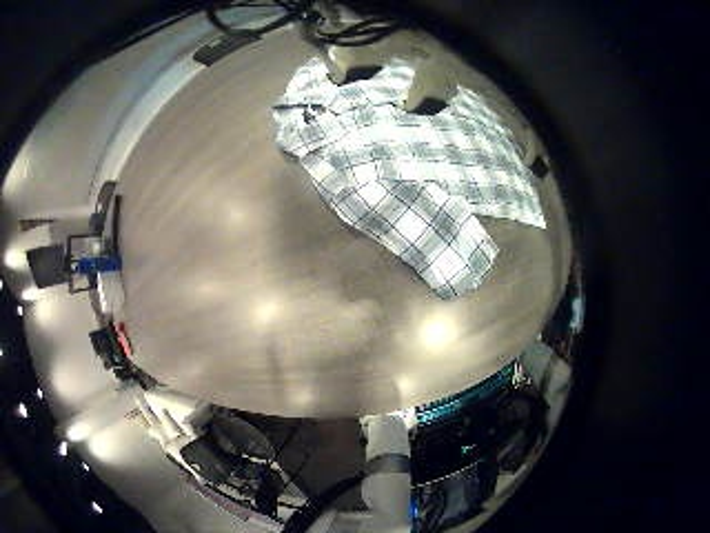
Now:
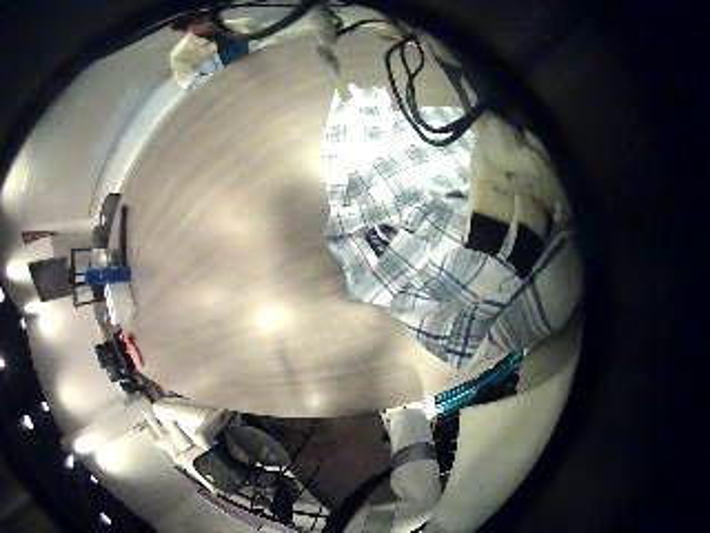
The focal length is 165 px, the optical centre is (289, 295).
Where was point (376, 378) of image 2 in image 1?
[359, 381]
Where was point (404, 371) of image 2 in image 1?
[389, 376]
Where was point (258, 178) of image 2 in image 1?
[249, 169]
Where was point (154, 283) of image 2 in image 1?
[143, 272]
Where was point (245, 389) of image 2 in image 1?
[229, 383]
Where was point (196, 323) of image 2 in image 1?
[183, 314]
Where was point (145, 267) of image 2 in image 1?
[135, 257]
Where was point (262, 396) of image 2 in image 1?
[246, 391]
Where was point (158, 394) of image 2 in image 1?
[151, 382]
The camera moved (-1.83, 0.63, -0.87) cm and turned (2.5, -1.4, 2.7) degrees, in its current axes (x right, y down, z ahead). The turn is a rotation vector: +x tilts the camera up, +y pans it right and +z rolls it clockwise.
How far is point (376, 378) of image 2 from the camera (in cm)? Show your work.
In image 1: (359, 381)
Lens distortion: too large to triangulate
Depth by eye: about 24.3 cm
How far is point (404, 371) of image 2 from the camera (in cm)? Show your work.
In image 1: (389, 376)
Lens distortion: too large to triangulate
Depth by eye: about 22.3 cm
